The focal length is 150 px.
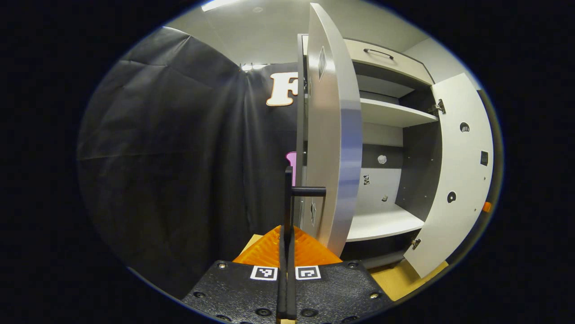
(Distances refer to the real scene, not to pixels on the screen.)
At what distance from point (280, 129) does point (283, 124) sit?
3.9cm

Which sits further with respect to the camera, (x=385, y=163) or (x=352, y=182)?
(x=385, y=163)

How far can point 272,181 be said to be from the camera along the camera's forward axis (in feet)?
2.884

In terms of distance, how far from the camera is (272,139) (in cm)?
85.5

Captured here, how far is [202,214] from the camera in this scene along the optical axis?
53.1 cm

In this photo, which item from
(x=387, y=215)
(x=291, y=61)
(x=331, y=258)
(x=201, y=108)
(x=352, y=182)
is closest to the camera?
(x=331, y=258)

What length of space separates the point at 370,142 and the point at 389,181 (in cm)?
23.8

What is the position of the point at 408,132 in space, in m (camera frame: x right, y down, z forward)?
(0.557, -0.167, 0.474)

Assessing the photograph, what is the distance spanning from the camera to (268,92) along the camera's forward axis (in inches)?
32.71

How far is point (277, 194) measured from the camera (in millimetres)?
884

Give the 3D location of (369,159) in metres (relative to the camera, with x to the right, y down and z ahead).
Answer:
(0.361, -0.020, 0.564)

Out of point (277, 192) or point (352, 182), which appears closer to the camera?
point (352, 182)

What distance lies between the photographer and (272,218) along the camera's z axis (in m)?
0.904

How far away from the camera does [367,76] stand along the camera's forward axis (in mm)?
367

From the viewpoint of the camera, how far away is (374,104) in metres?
0.291

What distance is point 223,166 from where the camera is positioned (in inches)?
28.40

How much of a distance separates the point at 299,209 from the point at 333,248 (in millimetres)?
229

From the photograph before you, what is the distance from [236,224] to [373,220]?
0.765m

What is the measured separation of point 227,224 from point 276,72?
116.2cm

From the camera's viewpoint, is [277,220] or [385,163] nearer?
[385,163]

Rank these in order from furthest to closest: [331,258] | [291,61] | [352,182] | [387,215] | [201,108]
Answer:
[291,61] → [201,108] → [387,215] → [352,182] → [331,258]

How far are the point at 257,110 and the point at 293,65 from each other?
18.79 inches

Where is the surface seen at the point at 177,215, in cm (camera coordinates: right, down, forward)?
(-42.6, 22.8, 40.0)
